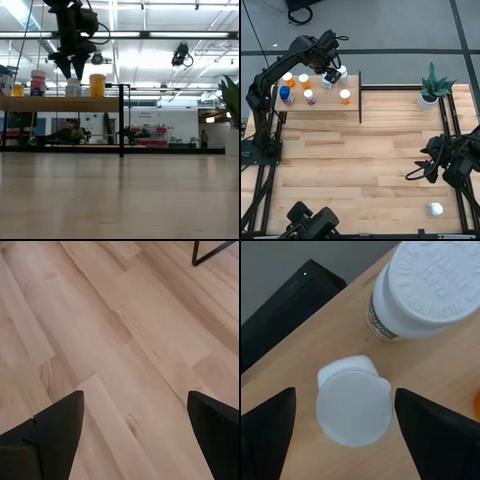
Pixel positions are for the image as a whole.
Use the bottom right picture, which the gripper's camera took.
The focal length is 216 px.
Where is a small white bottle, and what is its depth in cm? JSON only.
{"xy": [353, 403], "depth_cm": 10.3}
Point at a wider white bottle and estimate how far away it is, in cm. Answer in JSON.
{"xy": [431, 284], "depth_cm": 9.2}
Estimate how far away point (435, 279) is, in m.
0.092
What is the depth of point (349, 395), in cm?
10.2
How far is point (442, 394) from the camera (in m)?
0.181
